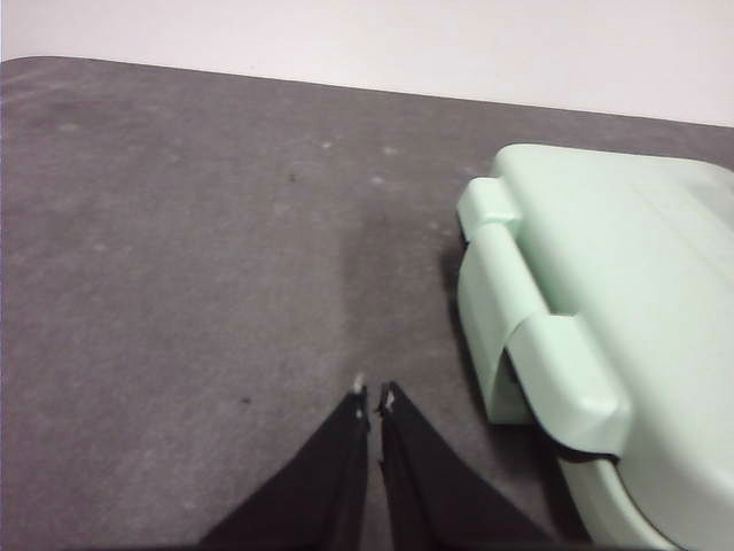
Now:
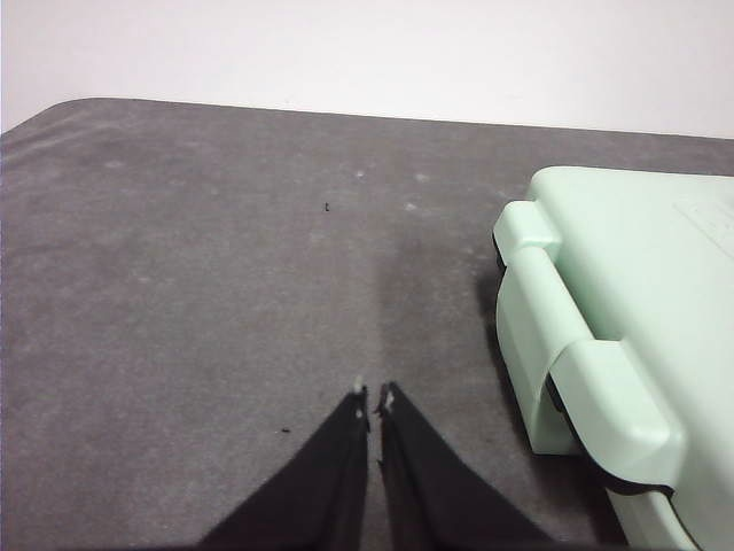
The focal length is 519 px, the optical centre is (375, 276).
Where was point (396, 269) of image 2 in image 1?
[361, 242]
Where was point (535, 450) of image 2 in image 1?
[490, 420]
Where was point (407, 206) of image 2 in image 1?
[374, 179]
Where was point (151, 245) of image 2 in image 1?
[108, 211]
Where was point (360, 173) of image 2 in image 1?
[327, 145]
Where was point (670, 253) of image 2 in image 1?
[625, 231]
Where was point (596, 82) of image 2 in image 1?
[565, 61]
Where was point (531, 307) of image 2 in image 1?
[491, 281]
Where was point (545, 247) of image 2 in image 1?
[507, 223]
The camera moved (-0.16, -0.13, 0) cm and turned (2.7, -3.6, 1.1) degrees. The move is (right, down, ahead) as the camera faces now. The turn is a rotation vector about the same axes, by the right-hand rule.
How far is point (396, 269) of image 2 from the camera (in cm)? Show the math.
Match in image 1: (361, 242)
Lens distortion: small
Corrected for the turn = (361, 242) rotated by (-2.7, 3.6, -1.1) degrees = (393, 266)
Disparity in x = 393 - 396 = -3 px, too small to triangulate
Depth: about 38.0 cm
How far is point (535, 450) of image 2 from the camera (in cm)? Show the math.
Match in image 1: (490, 420)
Lens distortion: small
Corrected for the turn = (490, 420) rotated by (-2.7, 3.6, -1.1) degrees = (530, 447)
Disparity in x = 530 - 535 = -5 px, too small to triangulate
Depth: about 24.6 cm
